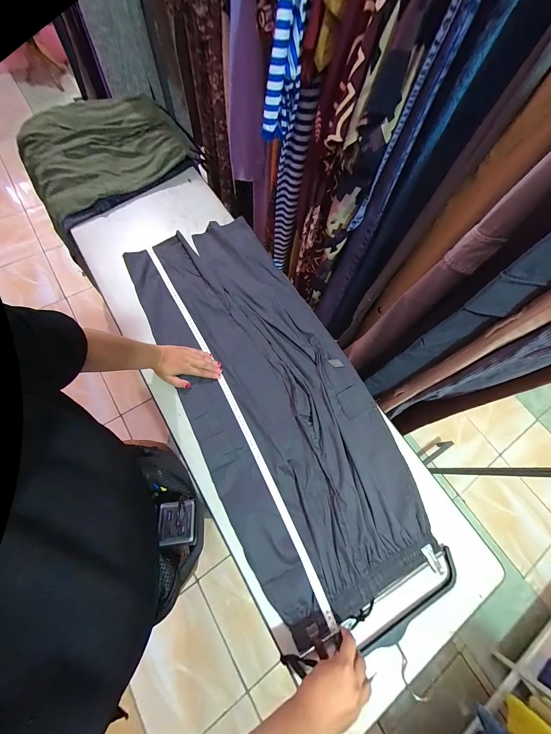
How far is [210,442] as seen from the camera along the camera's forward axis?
0.59 m

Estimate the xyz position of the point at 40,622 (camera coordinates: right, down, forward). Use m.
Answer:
(-0.164, 0.179, 0.188)

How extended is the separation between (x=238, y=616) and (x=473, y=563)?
97.8 cm

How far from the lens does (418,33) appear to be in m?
0.35

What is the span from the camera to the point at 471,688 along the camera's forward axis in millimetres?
1030

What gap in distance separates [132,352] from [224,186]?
3.021 ft

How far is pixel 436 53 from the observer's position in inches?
14.09

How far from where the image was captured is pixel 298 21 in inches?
18.45

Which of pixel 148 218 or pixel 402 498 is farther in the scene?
pixel 148 218

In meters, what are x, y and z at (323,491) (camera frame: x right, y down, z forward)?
(0.102, 0.268, 0.575)

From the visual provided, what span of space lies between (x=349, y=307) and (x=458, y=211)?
397 millimetres

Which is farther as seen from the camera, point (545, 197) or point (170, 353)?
point (170, 353)

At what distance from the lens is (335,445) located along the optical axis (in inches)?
22.87

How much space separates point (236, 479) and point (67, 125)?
1.18 meters

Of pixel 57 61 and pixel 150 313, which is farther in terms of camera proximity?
pixel 57 61

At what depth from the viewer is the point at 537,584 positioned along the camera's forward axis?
1179mm

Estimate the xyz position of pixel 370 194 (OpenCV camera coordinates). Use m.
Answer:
(0.189, -0.343, 0.533)

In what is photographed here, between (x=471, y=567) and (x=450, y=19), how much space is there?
2.905 feet

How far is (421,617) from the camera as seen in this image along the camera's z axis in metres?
0.51

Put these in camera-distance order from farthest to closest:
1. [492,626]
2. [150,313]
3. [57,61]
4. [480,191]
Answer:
[57,61]
[492,626]
[150,313]
[480,191]

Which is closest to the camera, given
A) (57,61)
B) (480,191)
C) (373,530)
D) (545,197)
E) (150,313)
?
(545,197)

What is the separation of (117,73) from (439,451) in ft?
6.46

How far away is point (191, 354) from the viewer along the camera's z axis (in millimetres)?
649
